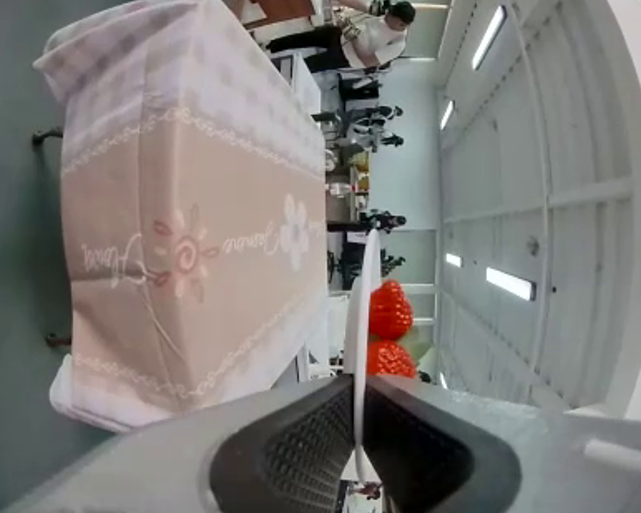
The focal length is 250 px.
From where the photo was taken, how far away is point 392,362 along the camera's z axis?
12.8 centimetres

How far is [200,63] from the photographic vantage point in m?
0.255

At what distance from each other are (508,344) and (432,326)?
75.41 inches

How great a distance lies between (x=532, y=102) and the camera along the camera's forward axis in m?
1.952

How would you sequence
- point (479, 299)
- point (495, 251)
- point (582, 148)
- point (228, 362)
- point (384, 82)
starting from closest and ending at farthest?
point (228, 362), point (582, 148), point (495, 251), point (479, 299), point (384, 82)

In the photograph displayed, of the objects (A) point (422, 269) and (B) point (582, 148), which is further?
(A) point (422, 269)

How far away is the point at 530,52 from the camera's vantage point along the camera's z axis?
170.0 centimetres

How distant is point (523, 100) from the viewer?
2100 mm

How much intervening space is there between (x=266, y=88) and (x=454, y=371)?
543.9cm

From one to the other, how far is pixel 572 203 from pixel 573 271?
646 millimetres

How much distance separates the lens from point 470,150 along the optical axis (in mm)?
3919

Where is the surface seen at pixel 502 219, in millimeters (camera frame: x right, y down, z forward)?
(2570, -527, 2987)

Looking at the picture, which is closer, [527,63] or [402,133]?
[527,63]

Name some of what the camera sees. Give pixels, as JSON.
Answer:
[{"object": "plate", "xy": [366, 306]}]

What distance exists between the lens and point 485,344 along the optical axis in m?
3.390

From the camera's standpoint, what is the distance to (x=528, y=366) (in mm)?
2177

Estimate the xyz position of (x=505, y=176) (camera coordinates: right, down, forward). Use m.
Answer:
(2.523, -1.119, 2.803)

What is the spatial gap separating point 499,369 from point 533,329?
1.096 meters
